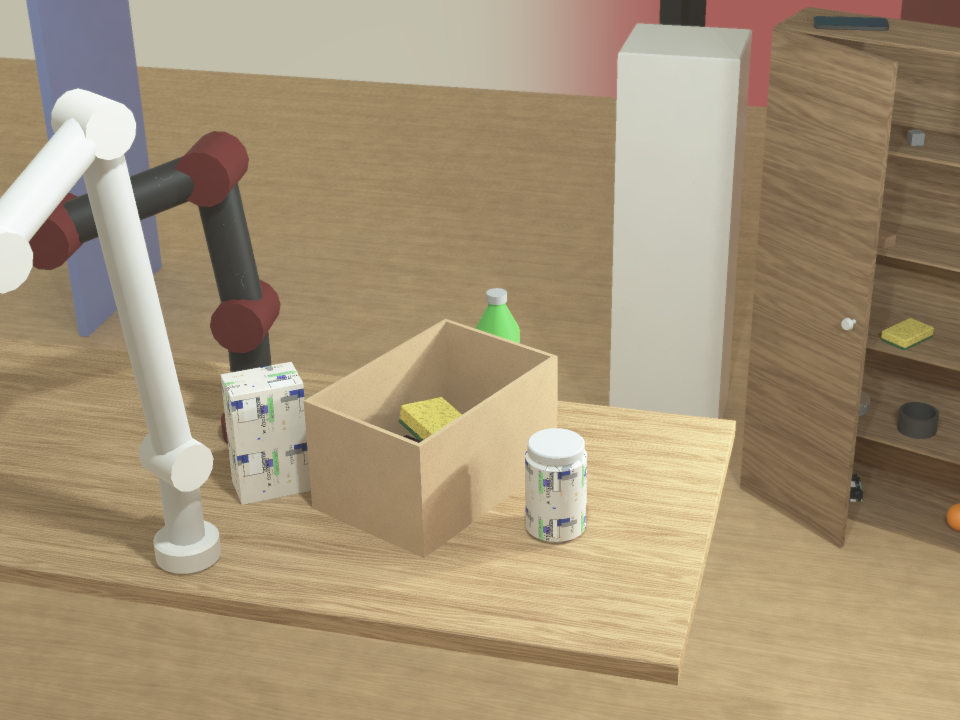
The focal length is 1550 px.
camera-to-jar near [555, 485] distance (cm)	200
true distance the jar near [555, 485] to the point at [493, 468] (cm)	13
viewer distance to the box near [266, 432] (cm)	210
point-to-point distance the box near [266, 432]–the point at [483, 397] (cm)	34
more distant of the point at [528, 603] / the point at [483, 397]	point at [483, 397]
